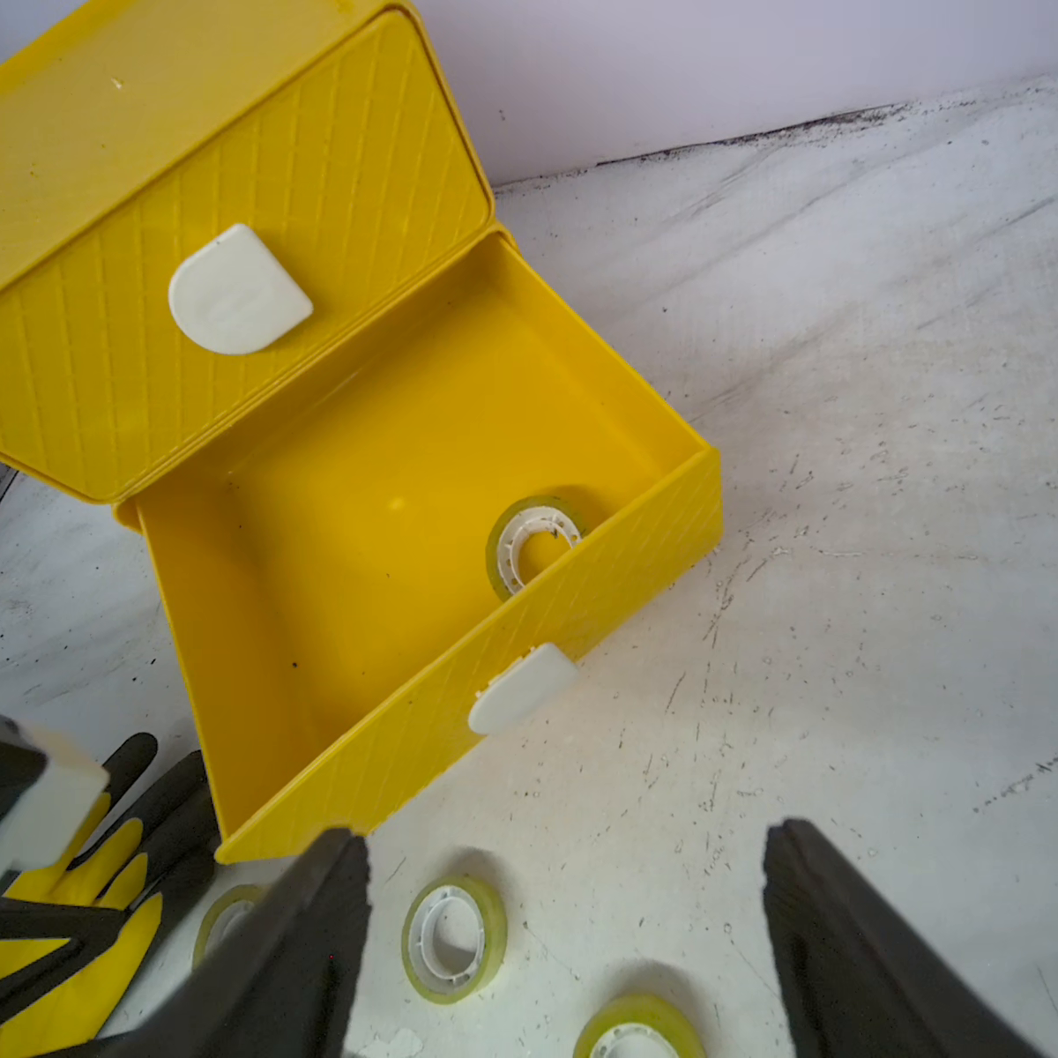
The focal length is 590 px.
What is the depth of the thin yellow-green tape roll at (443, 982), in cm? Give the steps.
Actual span ≈ 4.6 cm
Edge pixels: (401, 939), (505, 939)
Apparent span = 505 - 401 = 104 px
Depth = focal length * actual span / apparent span = 590 * 4.6 / 104 = 26.1 cm
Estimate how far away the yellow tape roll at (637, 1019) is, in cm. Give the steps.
Actual span ≈ 3.9 cm
Edge pixels: (586, 1025), (691, 1025)
Apparent span = 691 - 586 = 105 px
Depth = focal length * actual span / apparent span = 590 * 3.9 / 105 = 21.9 cm
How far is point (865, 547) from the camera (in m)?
0.29
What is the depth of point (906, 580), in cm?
27.4
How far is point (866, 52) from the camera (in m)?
0.38
